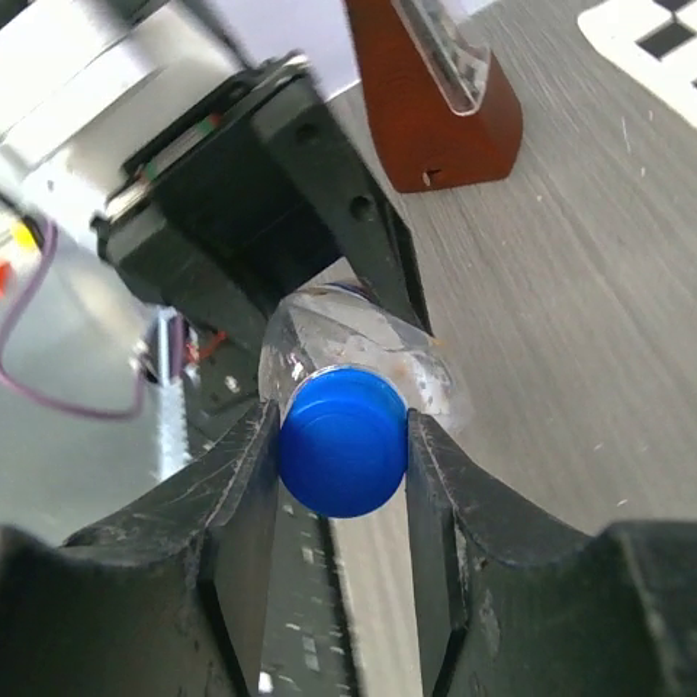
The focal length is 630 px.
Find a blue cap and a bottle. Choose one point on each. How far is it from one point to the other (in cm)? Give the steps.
Blue cap: at (344, 424), depth ~ 13.4 cm
Bottle: at (353, 369), depth ~ 14.6 cm
Gap in the image plane ~ 1.2 cm
Depth gap = 14.6 - 13.4 = 1.2 cm
Straight-line distance = sqrt(gap in the image plane**2 + depth gap**2) = sqrt(1.2**2 + 1.2**2) = 1.7 cm
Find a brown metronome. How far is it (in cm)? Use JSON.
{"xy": [443, 108], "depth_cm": 45.7}
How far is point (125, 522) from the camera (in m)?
0.079
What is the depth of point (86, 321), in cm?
67.0
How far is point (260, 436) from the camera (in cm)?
12.1
